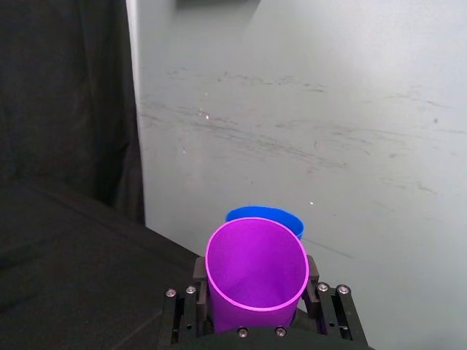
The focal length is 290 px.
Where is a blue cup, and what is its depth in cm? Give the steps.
Position in the image: (290, 217)
Edge pixels: (233, 210), (303, 227)
Apparent size = √((303 - 233)² + (227 - 210)²) = 72 px
True size ≈ 6.1 cm
Distance = focal length × true size / apparent size = 290 × 6.1 / 72 = 24.6 cm
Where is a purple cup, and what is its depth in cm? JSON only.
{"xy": [255, 272], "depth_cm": 17.6}
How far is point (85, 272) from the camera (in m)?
0.416
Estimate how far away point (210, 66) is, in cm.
72.5
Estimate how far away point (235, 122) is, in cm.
71.4
